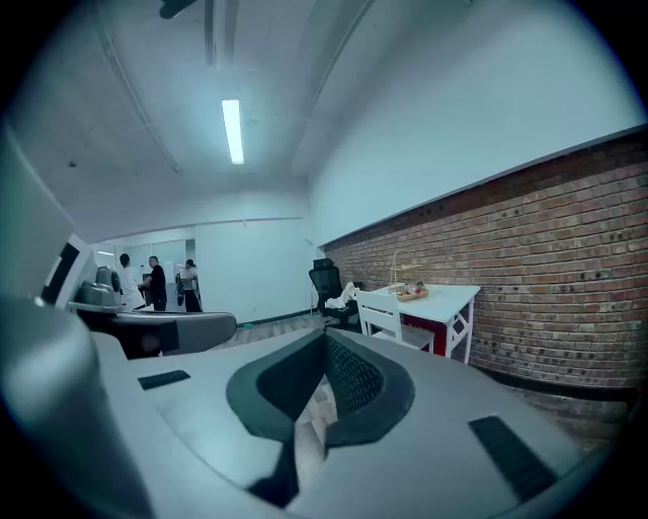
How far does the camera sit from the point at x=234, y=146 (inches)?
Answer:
~67.2 in.
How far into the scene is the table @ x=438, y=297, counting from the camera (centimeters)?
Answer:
~81.6 cm.
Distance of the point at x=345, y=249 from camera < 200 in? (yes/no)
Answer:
Yes.
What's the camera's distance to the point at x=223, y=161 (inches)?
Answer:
~90.2 in.
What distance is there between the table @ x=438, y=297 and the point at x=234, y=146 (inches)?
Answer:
~111.8 in.
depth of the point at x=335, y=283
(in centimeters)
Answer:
~230.1 cm.
